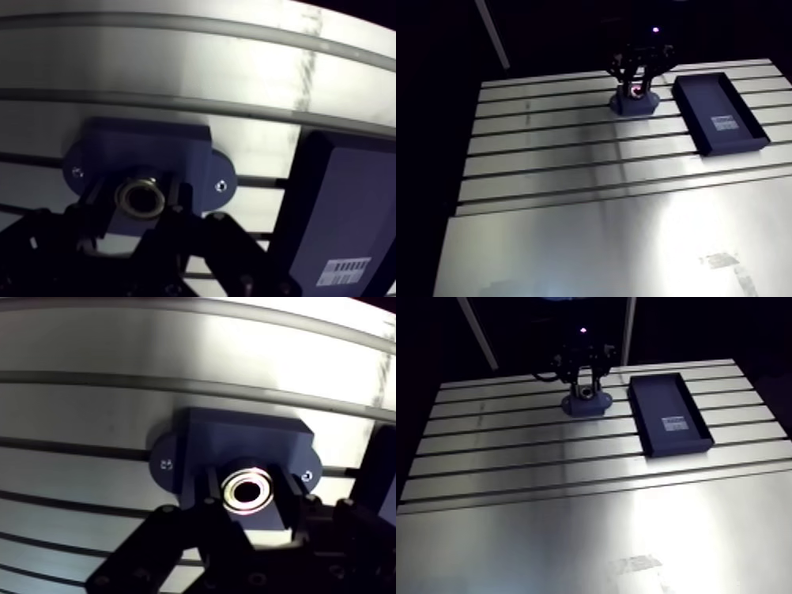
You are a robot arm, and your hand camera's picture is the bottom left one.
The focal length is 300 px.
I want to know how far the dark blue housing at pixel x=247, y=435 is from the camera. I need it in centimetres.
17

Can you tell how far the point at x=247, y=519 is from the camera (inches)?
8

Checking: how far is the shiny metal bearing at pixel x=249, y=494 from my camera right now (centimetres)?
18

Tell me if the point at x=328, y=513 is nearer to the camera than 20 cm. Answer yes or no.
yes

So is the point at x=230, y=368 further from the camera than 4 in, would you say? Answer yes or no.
yes

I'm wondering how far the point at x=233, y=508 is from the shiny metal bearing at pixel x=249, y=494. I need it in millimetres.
13

